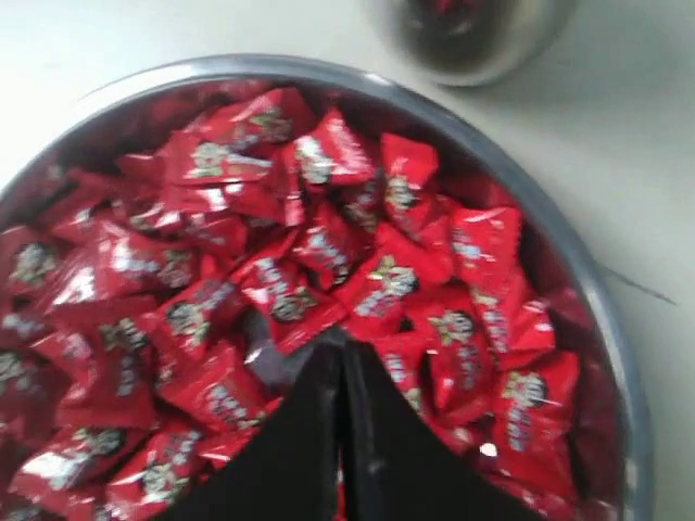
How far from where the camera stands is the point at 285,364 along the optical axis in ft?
0.651

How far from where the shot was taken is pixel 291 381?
19.7cm

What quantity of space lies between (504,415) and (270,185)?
0.108 metres

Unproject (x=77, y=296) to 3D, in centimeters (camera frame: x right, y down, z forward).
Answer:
(-9.5, 2.1, 19.2)

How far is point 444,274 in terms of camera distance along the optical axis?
18.0 cm

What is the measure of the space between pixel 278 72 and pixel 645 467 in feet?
0.518

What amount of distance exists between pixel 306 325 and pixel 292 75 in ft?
0.282

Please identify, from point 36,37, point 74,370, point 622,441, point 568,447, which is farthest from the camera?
point 36,37

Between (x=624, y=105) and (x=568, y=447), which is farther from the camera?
(x=624, y=105)

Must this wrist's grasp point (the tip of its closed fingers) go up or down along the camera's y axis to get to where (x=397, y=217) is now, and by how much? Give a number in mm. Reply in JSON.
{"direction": "up", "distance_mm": 39}

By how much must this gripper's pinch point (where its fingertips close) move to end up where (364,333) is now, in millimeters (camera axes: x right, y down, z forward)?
(7, 3, 73)

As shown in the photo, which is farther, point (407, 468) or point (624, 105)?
point (624, 105)

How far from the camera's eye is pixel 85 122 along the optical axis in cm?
18.2

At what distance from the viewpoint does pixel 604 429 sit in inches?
6.14

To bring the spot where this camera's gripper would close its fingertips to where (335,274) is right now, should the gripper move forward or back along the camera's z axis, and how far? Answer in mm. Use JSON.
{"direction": "forward", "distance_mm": 68}

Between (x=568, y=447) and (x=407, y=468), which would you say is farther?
(x=568, y=447)

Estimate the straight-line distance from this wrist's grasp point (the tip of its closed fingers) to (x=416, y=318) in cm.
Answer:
6.4

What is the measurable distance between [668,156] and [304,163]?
0.129m

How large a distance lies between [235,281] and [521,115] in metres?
0.122

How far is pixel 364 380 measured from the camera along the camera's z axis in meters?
0.096

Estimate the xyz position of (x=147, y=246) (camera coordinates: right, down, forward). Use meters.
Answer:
(-0.071, 0.003, 0.192)

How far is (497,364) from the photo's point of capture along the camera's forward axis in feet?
0.593

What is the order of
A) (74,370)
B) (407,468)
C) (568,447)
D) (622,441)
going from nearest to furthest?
(407,468), (622,441), (568,447), (74,370)

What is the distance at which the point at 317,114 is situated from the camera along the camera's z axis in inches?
7.12

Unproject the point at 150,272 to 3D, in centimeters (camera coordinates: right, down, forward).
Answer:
(-6.9, 1.3, 19.1)

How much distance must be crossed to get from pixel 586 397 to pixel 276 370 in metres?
0.105

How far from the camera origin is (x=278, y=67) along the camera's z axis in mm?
174
